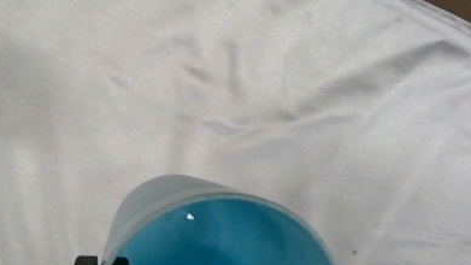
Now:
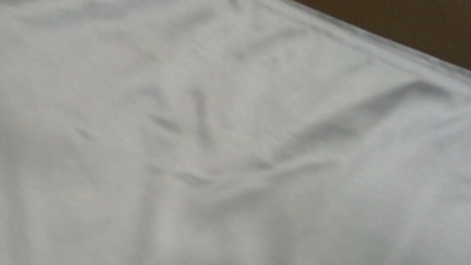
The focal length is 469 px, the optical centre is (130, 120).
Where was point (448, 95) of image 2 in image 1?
[468, 55]
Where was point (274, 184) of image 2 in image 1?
[296, 134]
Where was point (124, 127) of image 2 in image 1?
[158, 75]
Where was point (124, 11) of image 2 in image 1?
out of view
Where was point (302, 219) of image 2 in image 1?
[319, 167]
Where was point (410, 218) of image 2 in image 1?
[416, 168]
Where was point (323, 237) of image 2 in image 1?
[336, 183]
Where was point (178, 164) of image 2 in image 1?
[208, 113]
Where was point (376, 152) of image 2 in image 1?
[393, 107]
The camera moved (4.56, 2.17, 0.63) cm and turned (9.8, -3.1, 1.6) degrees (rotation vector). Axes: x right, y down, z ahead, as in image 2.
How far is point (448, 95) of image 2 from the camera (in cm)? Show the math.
In image 1: (468, 55)
Lens distortion: small
Without the rotation = (468, 55) rotated by (-9.8, 3.1, -1.6) degrees = (503, 125)
Parallax in x = 503 − 448 = 55 px
Pixels from centre = 503 − 130 = 373 px
Depth = (focal length × move right − pixels from centre × move ahead) ÷ parallax = (469 × 4.56 − 373 × 0.63) ÷ 55 = (2138.64 − 234.99) ÷ 55 = 1903.65 ÷ 55 = 34.6 cm
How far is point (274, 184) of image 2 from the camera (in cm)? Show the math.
In image 1: (296, 134)
Lens distortion: small
Without the rotation = (296, 134) rotated by (-9.8, 3.1, -1.6) degrees = (330, 211)
Parallax in x = 330 − 274 = 56 px
Pixels from centre = 330 − 130 = 200 px
Depth = (focal length × move right − pixels from centre × move ahead) ÷ parallax = (469 × 4.56 − 200 × 0.63) ÷ 56 = (2138.64 − 126) ÷ 56 = 2012.64 ÷ 56 = 35.9 cm
